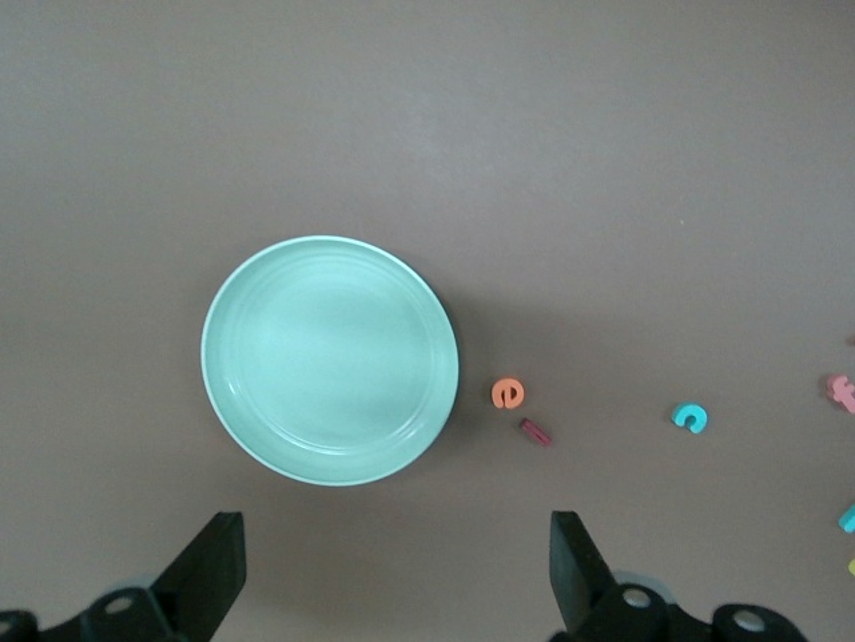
Compute the distance along the gripper's forward axis from the finger tips to the green plate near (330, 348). (Unit: m)
=> 0.252
Looking at this wrist-camera photo, should the end effector go up or down to be pointed right at the green plate?
=> up
Relative to my fingertips, how far to the side is the green plate? (Unit: m) Count right as positive.
=> -0.071
